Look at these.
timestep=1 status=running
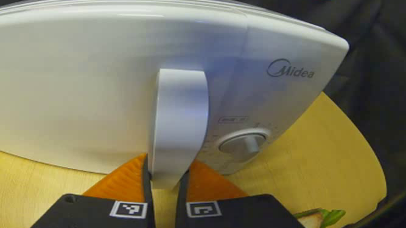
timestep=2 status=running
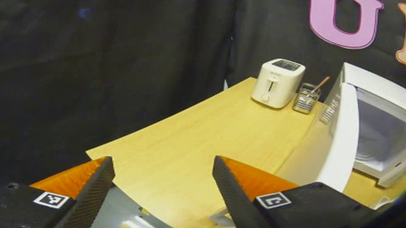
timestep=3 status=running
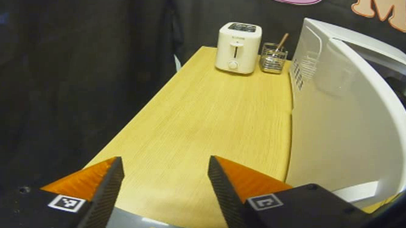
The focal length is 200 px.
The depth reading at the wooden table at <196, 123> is 423mm.
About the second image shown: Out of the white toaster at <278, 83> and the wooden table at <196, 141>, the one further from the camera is the white toaster.
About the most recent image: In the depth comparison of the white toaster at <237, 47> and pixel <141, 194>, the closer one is pixel <141, 194>.
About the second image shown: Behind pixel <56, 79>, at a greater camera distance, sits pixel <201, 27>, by 255mm.
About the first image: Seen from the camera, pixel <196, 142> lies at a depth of 92mm.
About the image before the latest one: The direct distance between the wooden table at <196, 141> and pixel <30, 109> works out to 472mm.
